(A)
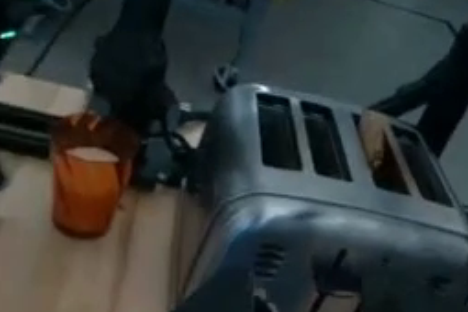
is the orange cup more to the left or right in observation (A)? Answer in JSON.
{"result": "left"}
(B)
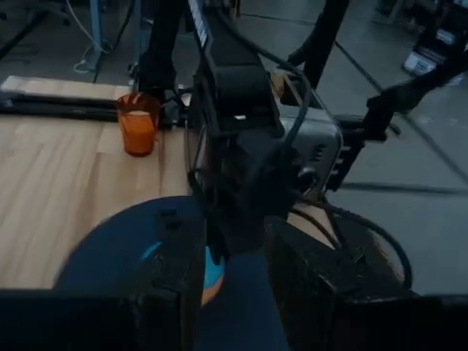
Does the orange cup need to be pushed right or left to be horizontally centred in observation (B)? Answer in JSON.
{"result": "right"}
